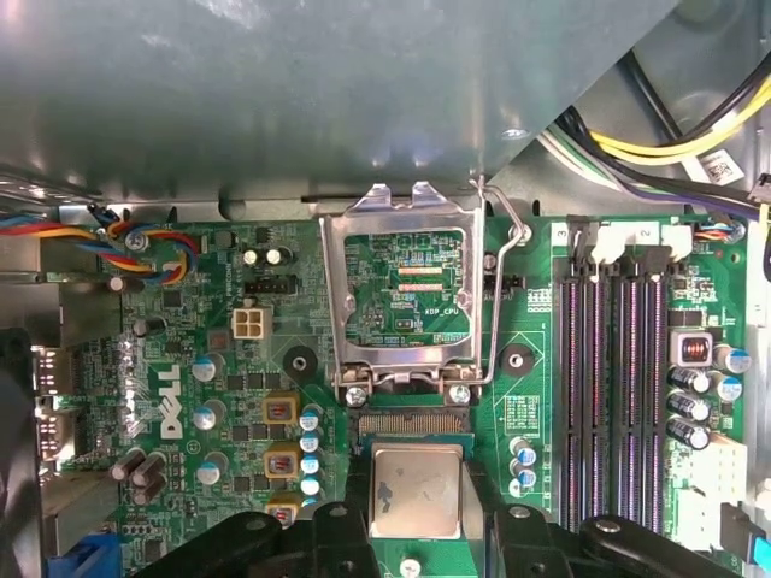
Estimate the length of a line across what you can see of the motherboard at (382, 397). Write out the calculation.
Actual span ≈ 23.3 cm
Endpoints: (55, 400), (741, 395)
Apparent span = √((741 − 55)² + (400 − 395)²) = 686 px
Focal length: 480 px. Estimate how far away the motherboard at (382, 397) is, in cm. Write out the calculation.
Depth = focal length × actual span / apparent span = 480 × 23.3 / 686 = 16.3 cm
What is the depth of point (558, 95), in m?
0.073
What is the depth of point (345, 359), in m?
0.158
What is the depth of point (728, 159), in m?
0.168
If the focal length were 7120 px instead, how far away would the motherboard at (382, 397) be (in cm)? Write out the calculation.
Depth = focal length × actual span / apparent span = 7120 × 23.3 / 686 = 241.8 cm
